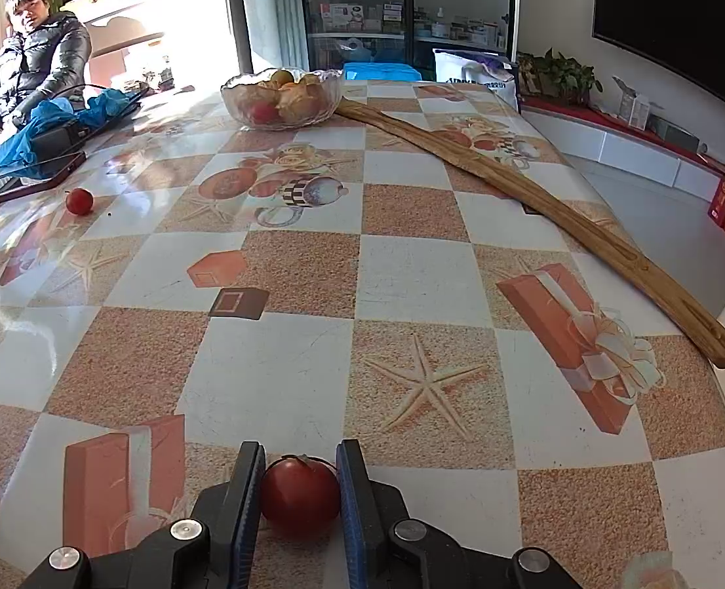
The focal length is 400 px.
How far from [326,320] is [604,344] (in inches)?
5.13

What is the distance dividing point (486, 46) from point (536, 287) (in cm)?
179.4

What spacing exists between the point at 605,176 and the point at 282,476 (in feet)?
7.035

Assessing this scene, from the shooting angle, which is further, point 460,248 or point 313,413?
point 460,248

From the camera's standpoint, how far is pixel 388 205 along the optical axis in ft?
0.809

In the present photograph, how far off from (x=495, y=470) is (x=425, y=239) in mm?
132

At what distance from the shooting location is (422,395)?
14.3 cm

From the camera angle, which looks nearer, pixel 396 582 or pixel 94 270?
pixel 396 582

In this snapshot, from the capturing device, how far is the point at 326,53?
1.592 m

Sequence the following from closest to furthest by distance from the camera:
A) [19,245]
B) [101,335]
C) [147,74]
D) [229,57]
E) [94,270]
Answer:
[101,335]
[94,270]
[19,245]
[147,74]
[229,57]

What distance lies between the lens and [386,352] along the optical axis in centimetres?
15.8

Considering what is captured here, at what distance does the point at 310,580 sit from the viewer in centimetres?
9.2

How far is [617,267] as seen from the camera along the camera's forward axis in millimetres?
197

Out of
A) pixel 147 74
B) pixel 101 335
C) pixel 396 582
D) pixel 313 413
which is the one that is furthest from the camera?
pixel 147 74

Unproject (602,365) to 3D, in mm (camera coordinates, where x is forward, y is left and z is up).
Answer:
(156, -108, -27)

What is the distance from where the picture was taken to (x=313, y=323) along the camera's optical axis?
16.8cm

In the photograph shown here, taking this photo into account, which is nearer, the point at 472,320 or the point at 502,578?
the point at 502,578

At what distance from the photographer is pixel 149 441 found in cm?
12.2

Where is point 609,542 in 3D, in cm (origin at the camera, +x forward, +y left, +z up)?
(9.9, -8.8, -7.7)

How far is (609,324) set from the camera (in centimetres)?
17.4

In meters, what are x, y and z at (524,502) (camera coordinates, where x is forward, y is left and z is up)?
(0.112, -0.056, -0.065)

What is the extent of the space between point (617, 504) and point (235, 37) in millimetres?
1611

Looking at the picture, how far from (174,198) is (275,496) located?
23.1 centimetres
